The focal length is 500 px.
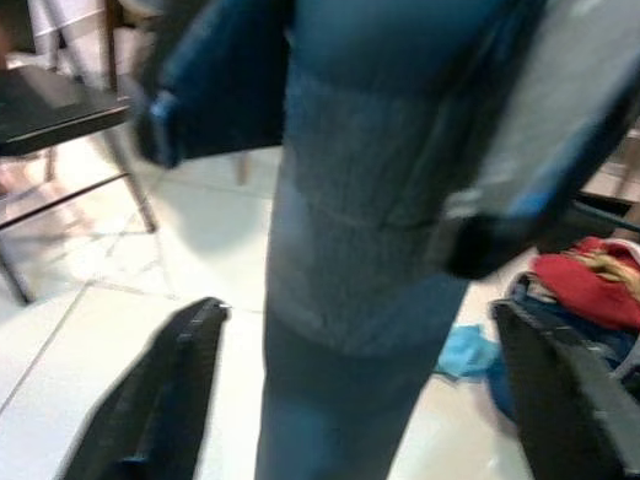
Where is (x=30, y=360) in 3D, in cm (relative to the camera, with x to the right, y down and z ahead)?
(-56.5, 23.5, 95.8)

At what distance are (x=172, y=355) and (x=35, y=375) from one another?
3.385ft

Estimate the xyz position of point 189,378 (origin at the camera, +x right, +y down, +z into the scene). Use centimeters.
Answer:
(-2.3, 2.4, 8.5)

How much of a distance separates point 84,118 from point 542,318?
3.463ft

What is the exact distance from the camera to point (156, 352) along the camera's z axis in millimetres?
82

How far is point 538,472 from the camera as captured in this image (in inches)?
3.27

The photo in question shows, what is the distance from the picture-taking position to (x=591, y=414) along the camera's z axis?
7.2cm

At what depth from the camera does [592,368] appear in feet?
0.260

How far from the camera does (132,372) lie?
8.0 centimetres

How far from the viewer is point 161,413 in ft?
0.248

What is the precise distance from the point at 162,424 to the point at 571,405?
6.4 centimetres

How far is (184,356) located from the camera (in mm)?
84

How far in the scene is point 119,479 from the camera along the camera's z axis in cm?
6.6

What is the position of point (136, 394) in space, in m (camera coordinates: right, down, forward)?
(-0.028, 0.024, 0.075)

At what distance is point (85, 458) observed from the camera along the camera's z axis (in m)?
0.065
